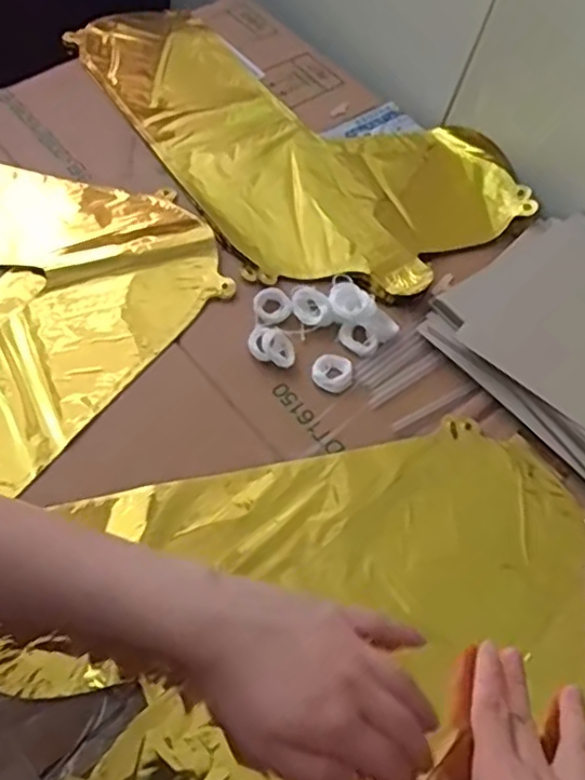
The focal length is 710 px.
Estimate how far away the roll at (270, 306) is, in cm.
51.4
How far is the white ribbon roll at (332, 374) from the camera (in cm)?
49.2
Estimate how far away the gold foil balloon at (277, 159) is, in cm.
63.3
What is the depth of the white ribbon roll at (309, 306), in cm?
51.3
